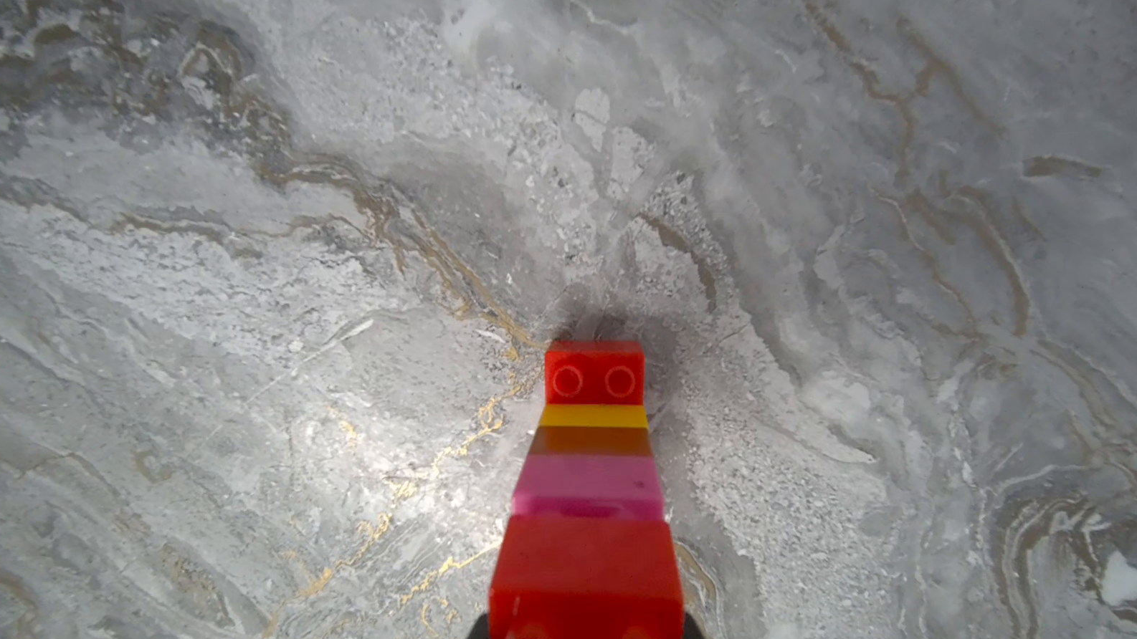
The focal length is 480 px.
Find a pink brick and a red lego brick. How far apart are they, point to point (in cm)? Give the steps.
Pink brick: pixel (583, 486), depth ≈ 10.4 cm
Red lego brick: pixel (592, 372), depth ≈ 14.3 cm
Gap in the image plane ≈ 2.3 cm
Depth gap = 14.3 − 10.4 = 3.9 cm
Straight-line distance = √(gap in the image plane² + depth gap²) = √(2.3² + 3.9²) = 4.5 cm
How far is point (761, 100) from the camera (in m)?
0.149
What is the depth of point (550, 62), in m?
0.148
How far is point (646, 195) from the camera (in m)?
0.156
